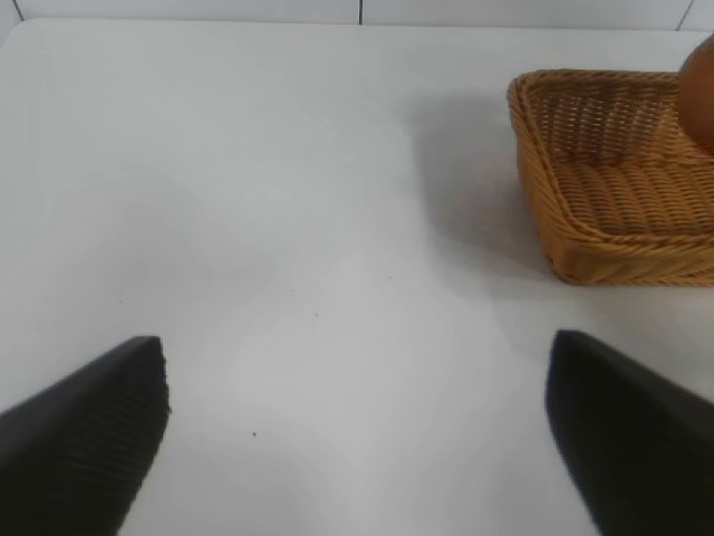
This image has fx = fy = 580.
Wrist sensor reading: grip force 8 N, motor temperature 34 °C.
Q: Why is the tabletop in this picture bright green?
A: The tabletop isn't green; it is a plain white or pale grey surface.
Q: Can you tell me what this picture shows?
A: It shows a mostly bare white surface with a brown wicker basket on the right, part of a rounded orange-brown object at the right edge, and two dark blurry gripper fingers in the lower corners.
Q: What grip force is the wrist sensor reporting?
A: The wrist sensor is reporting a grip force of 8 N.
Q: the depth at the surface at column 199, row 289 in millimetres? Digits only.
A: 438
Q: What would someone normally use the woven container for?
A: It is normally used for holding or carrying things such as fruit, bread or small household items.
